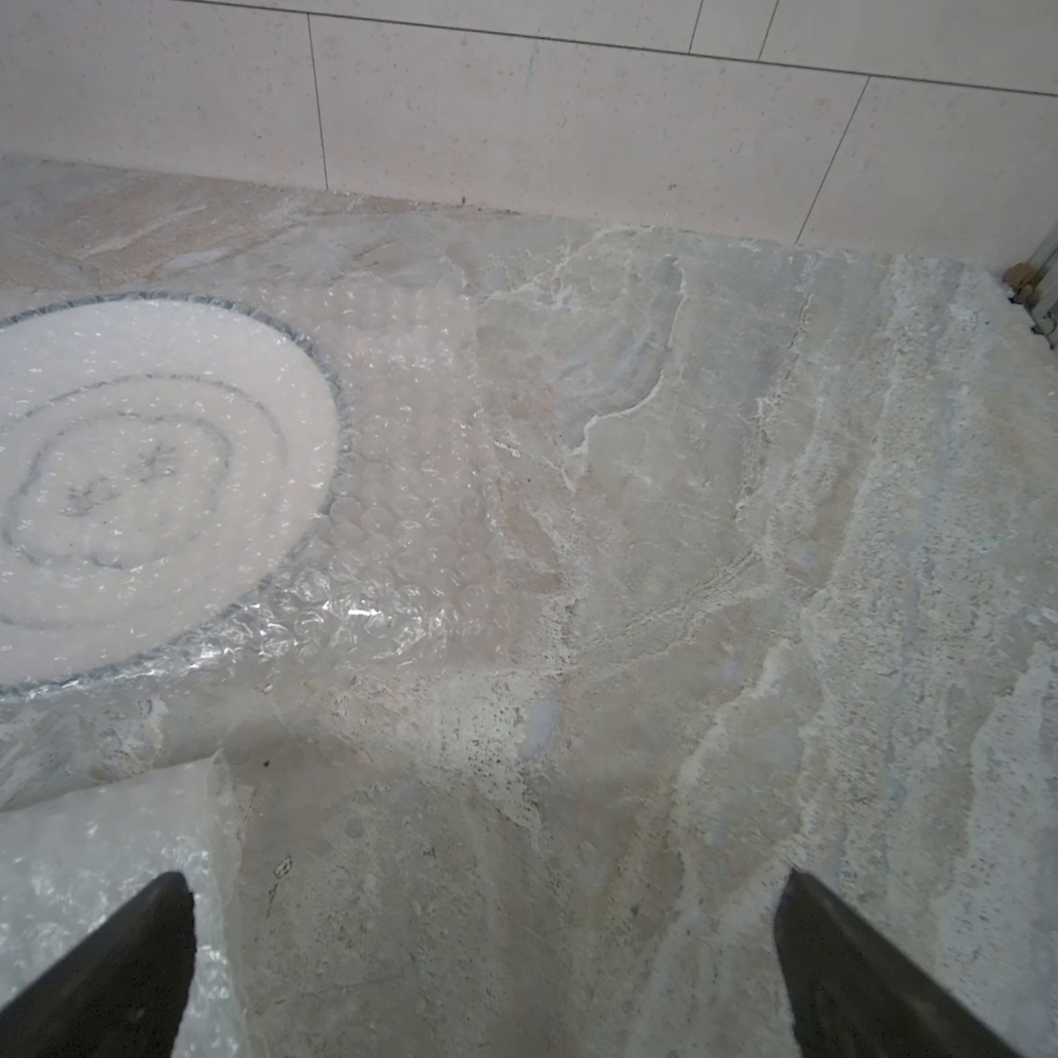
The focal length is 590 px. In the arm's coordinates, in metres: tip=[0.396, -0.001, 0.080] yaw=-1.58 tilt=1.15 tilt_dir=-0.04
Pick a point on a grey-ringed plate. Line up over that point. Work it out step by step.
Grey-ringed plate: at (57, 495)
Spot straight below the gripper: (473, 945)
Error right in the image ≈ -0.153 m
Error up in the image ≈ 0.128 m
Image right, in the arm's axes = (cos(yaw), sin(yaw)) = (cos(-1.58), sin(-1.58)) = (-0.009, -1.000)
Image up, in the arm's axes = (-sin(yaw), cos(yaw)) = (1.000, -0.009)
Move = error right × image right + error up × image up = -0.153 × (-0.009, -1.000) + 0.128 × (1.000, -0.009) = (0.129, 0.152) m
New position = tip + move = (0.396, -0.001) + (0.129, 0.152) = (0.525, 0.151) m
Length of the move = √(0.129² + 0.152²) = 0.199 m
Lined up before the move (within 0.02 m)? 0.199 ≥ 0.02, so no
